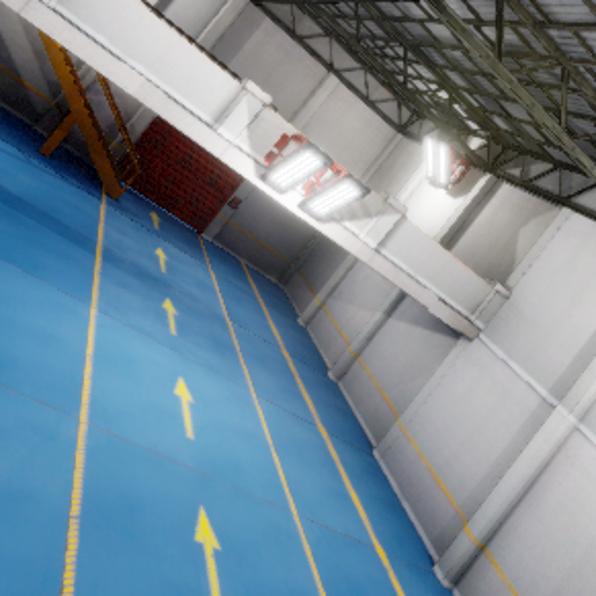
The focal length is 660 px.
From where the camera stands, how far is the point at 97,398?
11135 mm

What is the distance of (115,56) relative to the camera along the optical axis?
1203cm

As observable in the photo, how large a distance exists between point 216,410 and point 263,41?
15.5 meters

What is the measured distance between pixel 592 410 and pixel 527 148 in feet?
29.5

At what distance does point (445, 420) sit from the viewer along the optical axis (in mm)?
15688

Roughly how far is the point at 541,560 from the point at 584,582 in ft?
3.20

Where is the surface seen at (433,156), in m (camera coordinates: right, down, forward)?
(4.61, -4.79, 21.19)

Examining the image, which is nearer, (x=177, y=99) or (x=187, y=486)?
(x=187, y=486)

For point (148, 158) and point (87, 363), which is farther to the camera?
point (148, 158)

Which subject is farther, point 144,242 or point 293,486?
point 144,242

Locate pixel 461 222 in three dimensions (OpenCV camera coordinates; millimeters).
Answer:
(5126, -2368, 19517)

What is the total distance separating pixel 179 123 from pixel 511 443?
30.5ft

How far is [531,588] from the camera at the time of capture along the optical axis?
1182cm

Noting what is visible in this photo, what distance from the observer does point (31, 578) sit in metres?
7.46

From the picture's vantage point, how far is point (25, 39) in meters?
22.4

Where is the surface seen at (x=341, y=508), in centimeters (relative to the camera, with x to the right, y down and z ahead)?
(98, 396, 1328)

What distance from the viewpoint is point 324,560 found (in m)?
11.3

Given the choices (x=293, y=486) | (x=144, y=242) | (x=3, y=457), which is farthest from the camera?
(x=144, y=242)

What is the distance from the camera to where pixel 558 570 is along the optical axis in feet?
37.8

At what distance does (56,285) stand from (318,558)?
7.06 meters

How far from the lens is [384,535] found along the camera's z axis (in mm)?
13490

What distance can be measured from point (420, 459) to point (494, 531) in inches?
117

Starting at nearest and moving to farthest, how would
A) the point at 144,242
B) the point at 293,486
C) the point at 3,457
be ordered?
the point at 3,457, the point at 293,486, the point at 144,242
